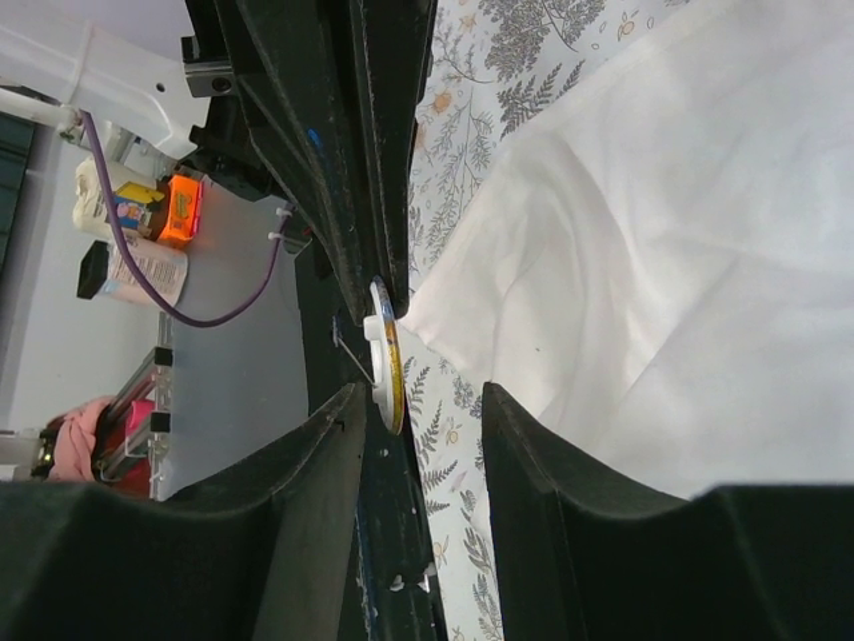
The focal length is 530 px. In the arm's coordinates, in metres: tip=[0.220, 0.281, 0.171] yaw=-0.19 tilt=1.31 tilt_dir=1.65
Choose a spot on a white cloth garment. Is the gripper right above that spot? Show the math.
White cloth garment: at (645, 270)
Where the gripper would land: (623, 431)
Error right in the picture ≈ 0.009 m
Error up in the picture ≈ 0.082 m
Picture right, in the arm's axes = (cos(yaw), sin(yaw)) = (cos(-0.19), sin(-0.19)) = (0.982, -0.189)
Picture up, in the arm's axes = (-sin(yaw), cos(yaw)) = (0.189, 0.982)
Move = error right * picture right + error up * picture up = 0.009 * (0.982, -0.189) + 0.082 * (0.189, 0.982) = (0.024, 0.079) m
Goal = tip + move = (0.220, 0.281) + (0.024, 0.079) = (0.244, 0.360) m
Length of the move = sqrt(0.024^2 + 0.079^2) = 0.083 m
Lined up (within 0.02 m)? 0.083 >= 0.02, so no
